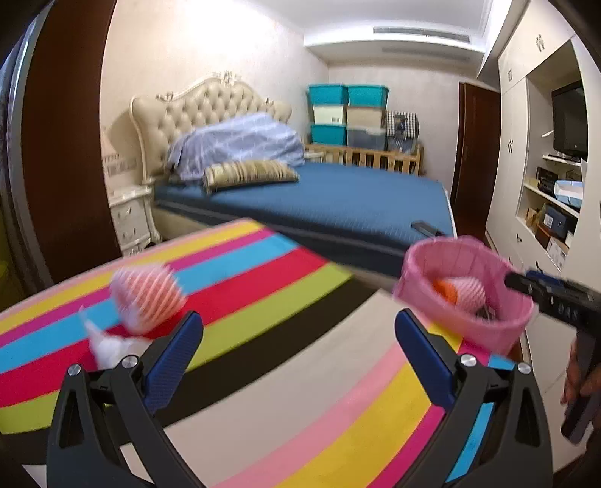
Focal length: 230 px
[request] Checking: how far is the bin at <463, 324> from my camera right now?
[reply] 0.2 m
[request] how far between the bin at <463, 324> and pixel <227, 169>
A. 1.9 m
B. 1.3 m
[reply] B
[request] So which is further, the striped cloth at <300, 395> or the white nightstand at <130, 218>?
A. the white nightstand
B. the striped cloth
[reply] A
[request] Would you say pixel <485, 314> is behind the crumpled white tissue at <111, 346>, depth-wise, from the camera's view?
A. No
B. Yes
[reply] B
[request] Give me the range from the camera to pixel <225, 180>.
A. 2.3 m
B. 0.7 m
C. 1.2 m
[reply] C
